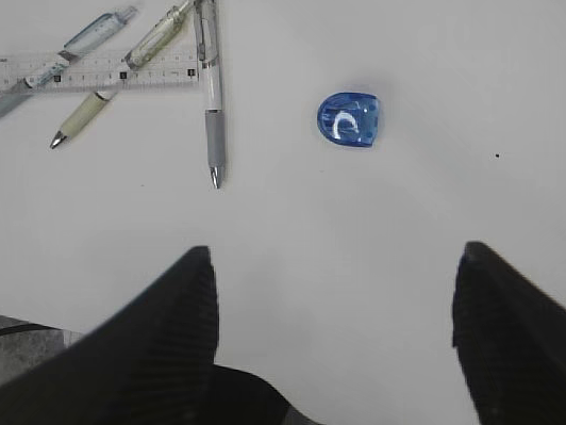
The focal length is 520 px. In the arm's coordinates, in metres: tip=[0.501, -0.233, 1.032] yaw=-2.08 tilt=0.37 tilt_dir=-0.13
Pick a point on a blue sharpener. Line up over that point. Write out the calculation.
Blue sharpener: pixel (350, 120)
Where the gripper would land: (375, 156)
Gap right in the image ≈ -0.016 m
Gap up in the image ≈ 0.025 m
Image right, in the arm's axes = (cos(yaw), sin(yaw)) = (cos(-2.08), sin(-2.08)) = (-0.487, -0.873)
Image up, in the arm's axes = (-sin(yaw), cos(yaw)) = (0.873, -0.487)
Move = gap right × image right + gap up × image up = -0.016 × (-0.487, -0.873) + 0.025 × (0.873, -0.487) = (0.030, 0.002) m
New position = tip + move = (0.501, -0.233) + (0.030, 0.002) = (0.531, -0.231) m
Length of the move = √(0.030² + 0.002²) = 0.030 m
Lined up before moving (within 0.02 m)? 0.030 ≥ 0.02, so no
